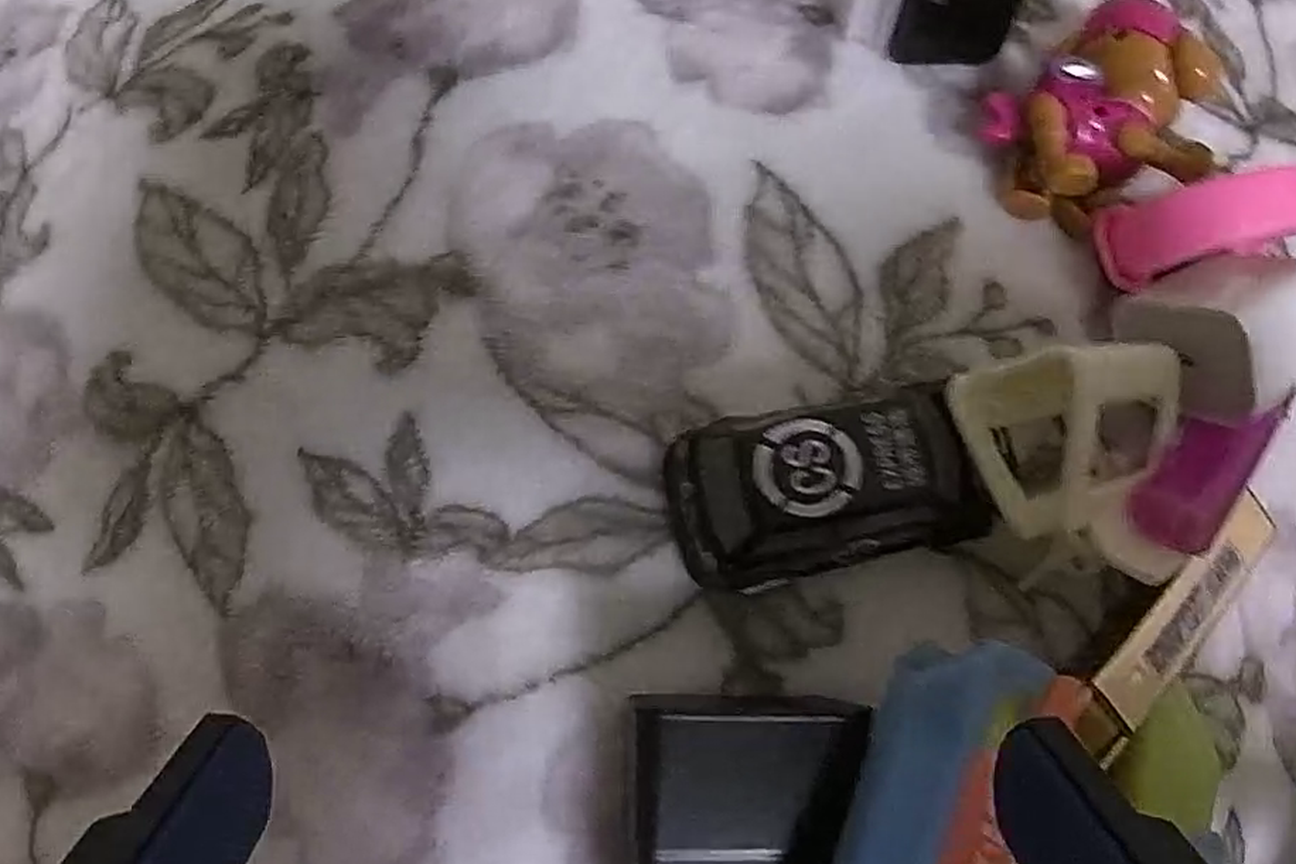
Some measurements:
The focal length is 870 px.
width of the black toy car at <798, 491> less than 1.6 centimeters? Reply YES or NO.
NO.
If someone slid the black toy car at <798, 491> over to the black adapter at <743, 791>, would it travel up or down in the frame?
Down.
